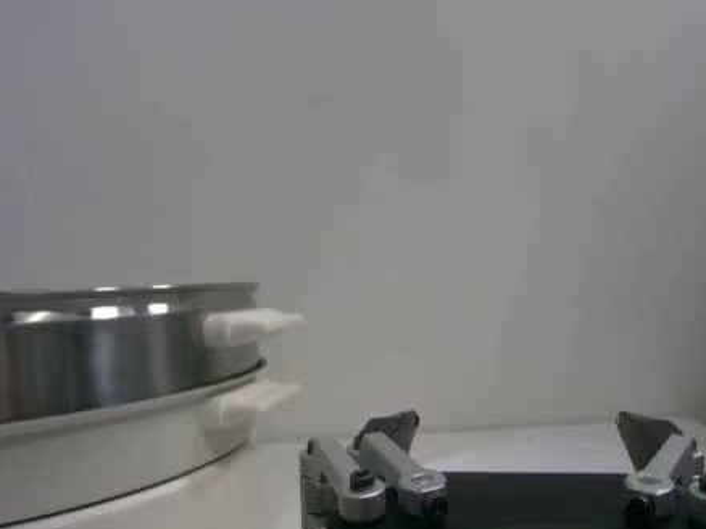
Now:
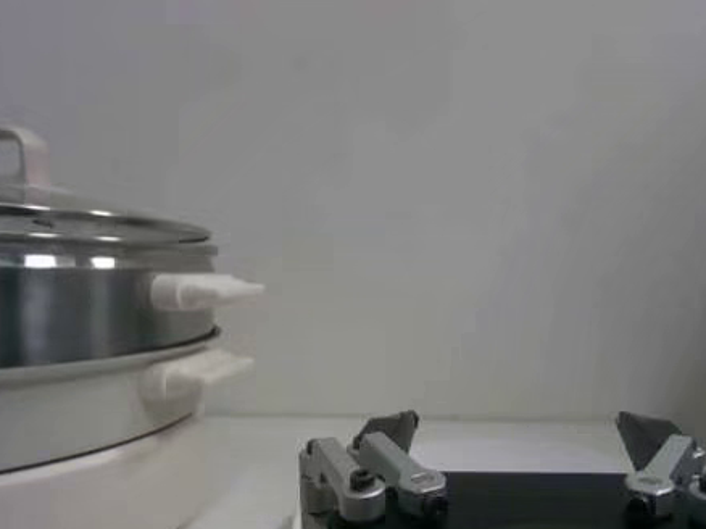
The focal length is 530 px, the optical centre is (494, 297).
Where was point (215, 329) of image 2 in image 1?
[261, 361]
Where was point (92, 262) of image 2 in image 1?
[149, 309]
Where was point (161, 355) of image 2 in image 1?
[216, 388]
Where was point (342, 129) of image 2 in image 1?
[360, 156]
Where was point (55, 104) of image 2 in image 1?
[95, 160]
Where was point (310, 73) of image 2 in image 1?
[325, 106]
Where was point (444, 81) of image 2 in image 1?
[453, 100]
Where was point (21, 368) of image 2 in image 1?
[93, 410]
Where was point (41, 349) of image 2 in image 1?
[108, 392]
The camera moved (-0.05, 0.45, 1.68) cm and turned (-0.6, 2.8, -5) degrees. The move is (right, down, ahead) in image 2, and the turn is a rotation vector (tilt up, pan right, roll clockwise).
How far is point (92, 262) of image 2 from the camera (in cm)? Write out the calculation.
Same point in image 1: (149, 309)
Lens distortion: small
Corrected for the turn = (149, 309) rotated by (0.6, -2.8, 5) degrees = (111, 271)
Shift in x = 111 − 92 = 19 px
Pixels from centre = 111 − 494 = -383 px
Depth = (focal length × move right − pixels from centre × move ahead) ÷ shift = (530 × (-0.05) − (-383) × 1.68) ÷ 19 = (-26.5 − (-643.44)) ÷ 19 = 616.94 ÷ 19 = 32.5 cm
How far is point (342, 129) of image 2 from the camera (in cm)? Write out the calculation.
Same point in image 1: (360, 156)
Lens distortion: small
Corrected for the turn = (360, 156) rotated by (0.6, -2.8, 5) degrees = (345, 136)
Shift in y = 136 − 129 = 7 px, too small to triangulate
Depth by eye ≈ 69.9 cm
